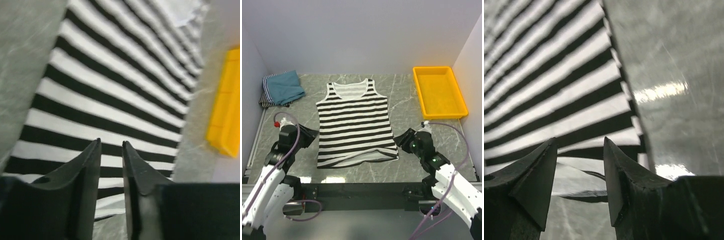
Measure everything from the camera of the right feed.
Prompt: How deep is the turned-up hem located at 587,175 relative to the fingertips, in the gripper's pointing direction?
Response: Around 2.5 centimeters forward.

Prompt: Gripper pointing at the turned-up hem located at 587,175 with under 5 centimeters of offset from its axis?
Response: No.

